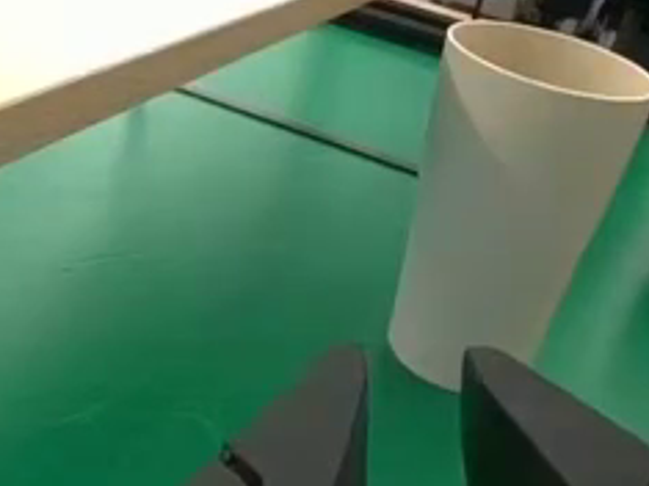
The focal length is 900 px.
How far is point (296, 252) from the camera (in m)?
0.408
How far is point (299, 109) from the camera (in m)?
0.558
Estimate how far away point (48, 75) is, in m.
0.165
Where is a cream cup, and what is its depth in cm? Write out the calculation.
Location: (520, 205)
Endpoints: (419, 194), (595, 229)
Size in pixels = sqrt((595 - 419)^2 + (229 - 194)^2) = 179 px
Physical size ≈ 6.4 cm
Distance = focal length * physical size / size in pixels = 900 * 6.4 / 179 = 32.2 cm
